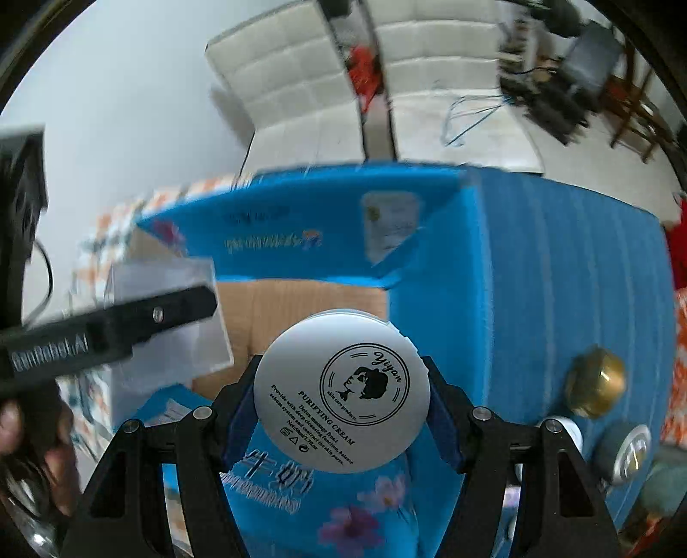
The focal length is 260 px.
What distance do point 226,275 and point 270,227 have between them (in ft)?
0.393

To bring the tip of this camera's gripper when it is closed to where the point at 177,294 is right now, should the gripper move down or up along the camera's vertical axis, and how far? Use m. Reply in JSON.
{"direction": "up", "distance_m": 0.035}

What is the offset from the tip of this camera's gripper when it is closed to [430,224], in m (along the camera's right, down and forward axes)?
(0.059, -0.081, 0.036)

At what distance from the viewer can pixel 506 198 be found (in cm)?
22.4

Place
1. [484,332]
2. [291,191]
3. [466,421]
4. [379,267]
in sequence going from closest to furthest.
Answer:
[466,421], [484,332], [291,191], [379,267]

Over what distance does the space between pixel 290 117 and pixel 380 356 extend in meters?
0.973

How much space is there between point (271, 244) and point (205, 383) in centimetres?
18.4

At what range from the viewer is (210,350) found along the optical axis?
0.455ft

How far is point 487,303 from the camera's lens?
0.115 m

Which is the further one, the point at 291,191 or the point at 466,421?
the point at 291,191

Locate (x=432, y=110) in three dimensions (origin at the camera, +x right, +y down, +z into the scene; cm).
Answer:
(27.4, -54.1, 61.9)

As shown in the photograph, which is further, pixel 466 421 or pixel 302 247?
pixel 302 247

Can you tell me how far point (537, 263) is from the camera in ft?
0.668

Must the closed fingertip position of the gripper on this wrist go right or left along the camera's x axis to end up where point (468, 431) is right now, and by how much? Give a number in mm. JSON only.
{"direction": "right", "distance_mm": 36}

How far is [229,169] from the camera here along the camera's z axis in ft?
3.146

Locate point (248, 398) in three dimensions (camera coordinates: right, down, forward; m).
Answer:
(-0.032, 0.037, 0.083)

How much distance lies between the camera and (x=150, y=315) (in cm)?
7.9

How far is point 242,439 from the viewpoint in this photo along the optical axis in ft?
0.231

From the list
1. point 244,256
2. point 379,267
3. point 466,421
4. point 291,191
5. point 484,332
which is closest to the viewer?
point 466,421

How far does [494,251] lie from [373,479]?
224 millimetres

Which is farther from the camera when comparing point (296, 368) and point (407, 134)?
point (407, 134)

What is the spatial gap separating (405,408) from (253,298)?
0.230 m

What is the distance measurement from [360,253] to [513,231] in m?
0.157

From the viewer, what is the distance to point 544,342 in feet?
0.615

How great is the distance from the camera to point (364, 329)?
0.084 meters

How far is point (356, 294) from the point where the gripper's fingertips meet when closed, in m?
0.118

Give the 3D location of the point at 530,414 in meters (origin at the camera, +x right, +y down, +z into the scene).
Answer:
(0.175, 0.112, 0.176)
